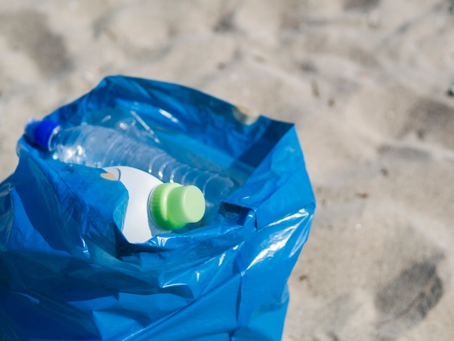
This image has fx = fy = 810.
Give your best guess for how wide the blue bottle cap at 40,132 is.
I'd say 28 mm.
From the camera, how far is the blue bottle cap at 40,132?
The camera is 686 mm from the blue bottle cap at 40,132.
Does the green bottle cap at 176,205 measure wider than 70 mm across?
no
